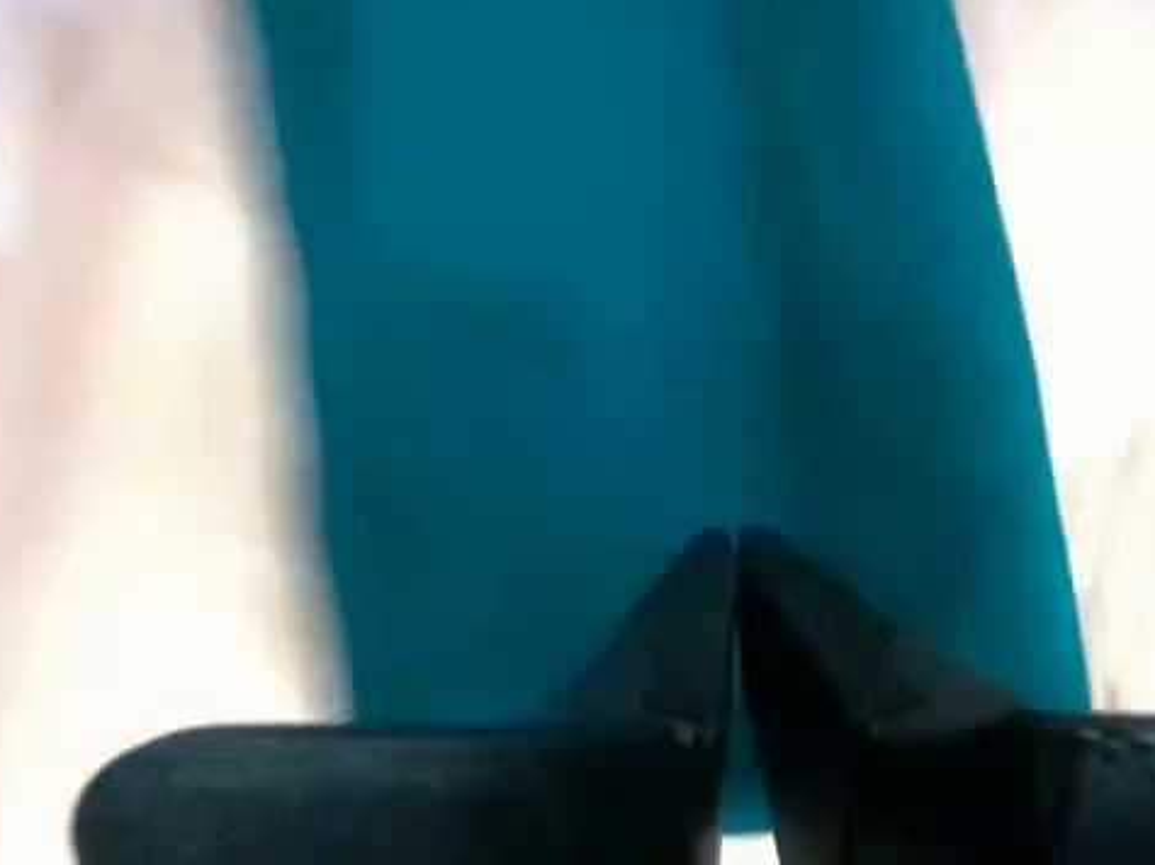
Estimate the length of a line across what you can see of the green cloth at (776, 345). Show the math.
Actual size ~ 13.4 cm
Edge pixels: (311, 357), (1028, 339)
Size in the image = sqrt((1028 - 311)**2 + (357 - 339)**2) = 717 px
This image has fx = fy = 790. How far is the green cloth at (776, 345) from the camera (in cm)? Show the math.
Distance from the camera = focal length * actual size / size in the image = 790 * 13.4 / 717 = 14.8 cm
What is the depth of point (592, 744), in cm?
3.5
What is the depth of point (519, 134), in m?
0.153
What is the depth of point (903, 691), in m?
0.062
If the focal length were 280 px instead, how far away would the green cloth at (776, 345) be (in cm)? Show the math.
Distance from the camera = focal length * actual size / size in the image = 280 * 13.4 / 717 = 5.2 cm
